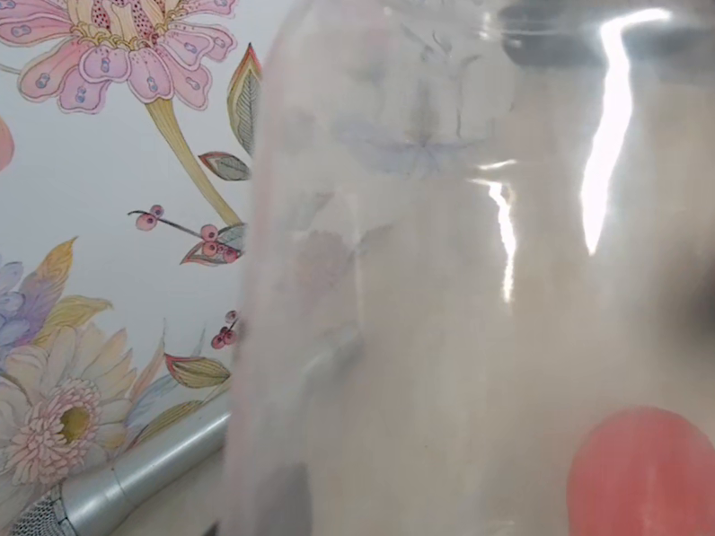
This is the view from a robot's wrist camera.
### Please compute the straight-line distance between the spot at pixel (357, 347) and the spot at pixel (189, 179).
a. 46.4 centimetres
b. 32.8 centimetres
a.

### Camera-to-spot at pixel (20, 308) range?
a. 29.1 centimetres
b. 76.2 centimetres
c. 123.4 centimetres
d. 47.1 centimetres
d.

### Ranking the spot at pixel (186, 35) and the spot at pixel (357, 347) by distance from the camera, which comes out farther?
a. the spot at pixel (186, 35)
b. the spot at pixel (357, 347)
a.

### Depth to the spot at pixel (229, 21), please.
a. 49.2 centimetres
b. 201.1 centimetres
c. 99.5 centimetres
a.

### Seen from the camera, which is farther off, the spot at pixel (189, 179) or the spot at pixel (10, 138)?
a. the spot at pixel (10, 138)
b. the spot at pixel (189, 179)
b.

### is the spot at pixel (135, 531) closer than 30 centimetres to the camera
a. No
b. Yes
a.

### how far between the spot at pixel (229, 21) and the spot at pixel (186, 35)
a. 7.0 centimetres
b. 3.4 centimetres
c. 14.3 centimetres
b.

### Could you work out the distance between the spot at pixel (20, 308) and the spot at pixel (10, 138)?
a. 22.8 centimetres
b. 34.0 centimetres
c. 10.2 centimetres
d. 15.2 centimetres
c.

